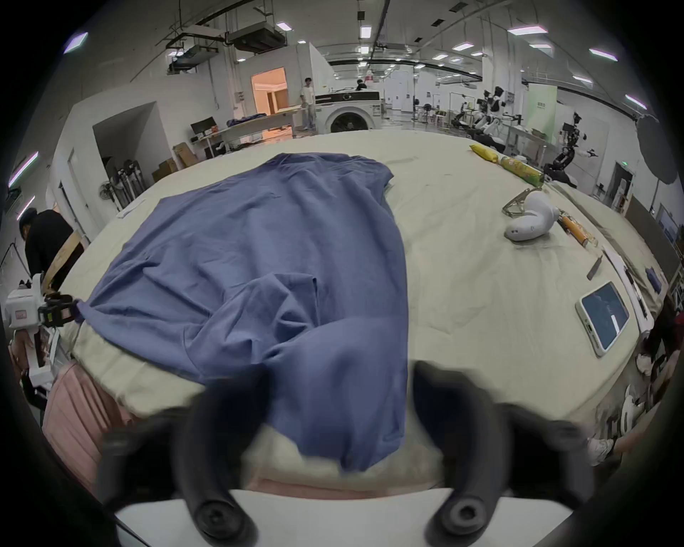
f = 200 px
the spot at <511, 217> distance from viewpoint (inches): 10
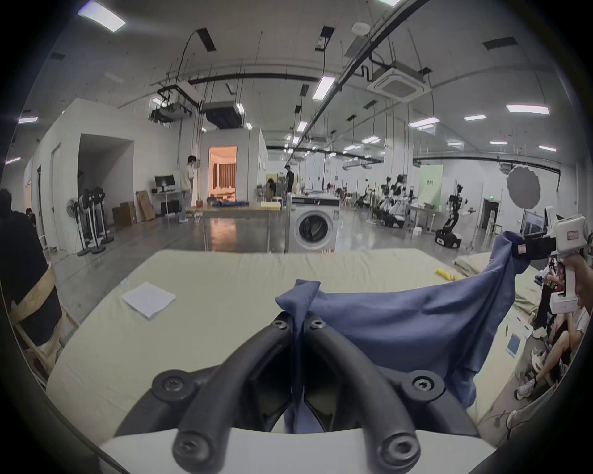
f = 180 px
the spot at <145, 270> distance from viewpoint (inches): 27
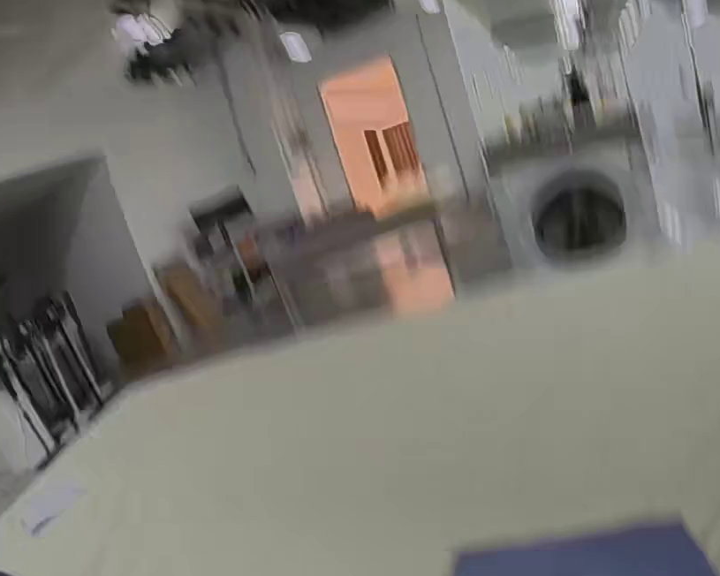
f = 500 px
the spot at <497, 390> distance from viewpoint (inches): 21
